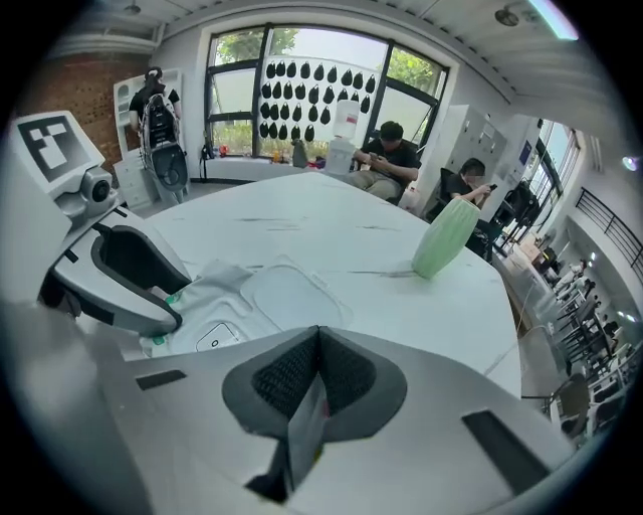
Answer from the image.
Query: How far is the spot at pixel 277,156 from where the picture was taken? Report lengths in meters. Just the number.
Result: 2.00
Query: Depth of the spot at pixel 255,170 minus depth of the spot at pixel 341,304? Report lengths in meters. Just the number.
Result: 1.84
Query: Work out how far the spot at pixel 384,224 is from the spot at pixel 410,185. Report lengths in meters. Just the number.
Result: 2.33
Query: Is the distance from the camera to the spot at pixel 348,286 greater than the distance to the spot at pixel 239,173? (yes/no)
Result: No
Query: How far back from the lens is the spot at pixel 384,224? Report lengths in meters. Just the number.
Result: 0.34
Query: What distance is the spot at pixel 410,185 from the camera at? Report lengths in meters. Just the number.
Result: 2.04
